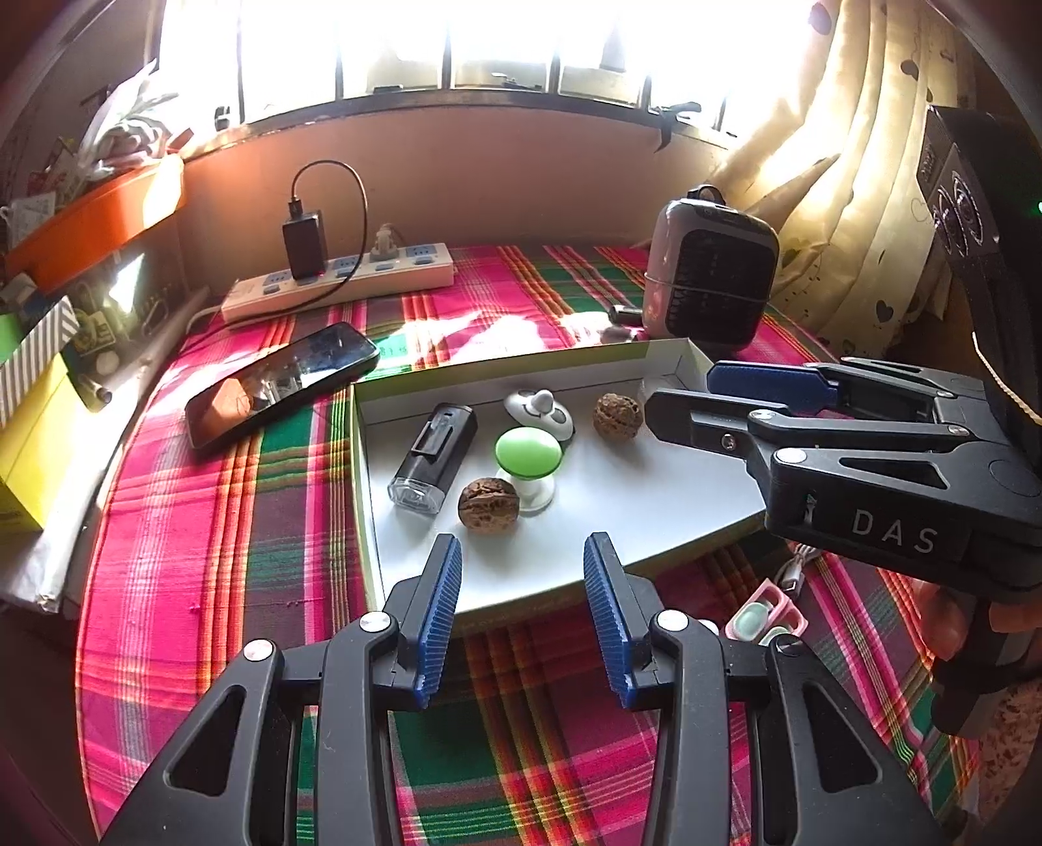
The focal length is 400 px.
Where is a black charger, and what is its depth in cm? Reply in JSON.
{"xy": [305, 245], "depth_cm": 32.4}
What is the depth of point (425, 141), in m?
0.392
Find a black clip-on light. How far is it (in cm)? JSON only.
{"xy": [434, 459], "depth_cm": 20.1}
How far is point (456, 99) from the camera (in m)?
0.359
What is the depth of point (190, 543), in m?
0.172
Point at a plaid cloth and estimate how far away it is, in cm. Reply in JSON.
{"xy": [222, 521], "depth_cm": 18.7}
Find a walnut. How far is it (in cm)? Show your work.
Pixel: (489, 505)
Endpoints: (458, 505), (519, 505)
Size in pixels = 519 - 458 = 61 px
Actual size ≈ 2.9 cm
Distance = focal length · actual size / size in pixels = 400 · 2.9 / 61 = 19.0 cm
